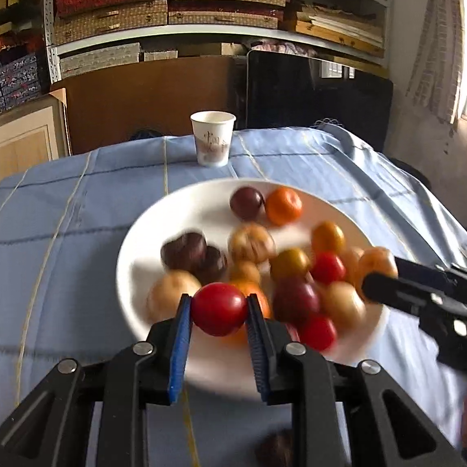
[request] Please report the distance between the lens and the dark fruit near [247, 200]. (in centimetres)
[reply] 28.3 cm
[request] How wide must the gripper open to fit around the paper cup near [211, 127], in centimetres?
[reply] 6.0 cm
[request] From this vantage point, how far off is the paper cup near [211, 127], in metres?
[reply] 0.360 m
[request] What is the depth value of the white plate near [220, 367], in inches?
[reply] 6.5 in
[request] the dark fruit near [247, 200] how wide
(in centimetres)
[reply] 3.6 cm
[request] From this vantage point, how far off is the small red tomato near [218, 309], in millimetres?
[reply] 110 mm
